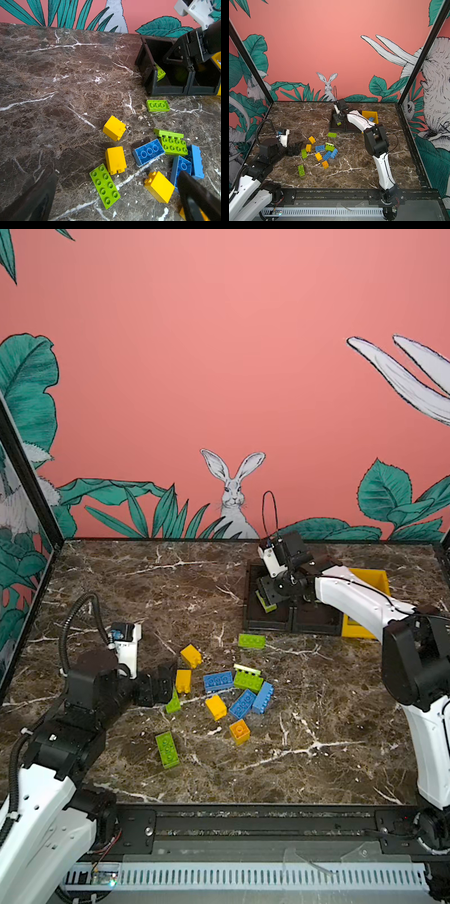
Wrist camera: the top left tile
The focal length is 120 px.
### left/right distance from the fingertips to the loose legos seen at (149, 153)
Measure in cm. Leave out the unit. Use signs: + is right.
7.8

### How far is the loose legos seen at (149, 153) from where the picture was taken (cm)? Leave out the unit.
27.8

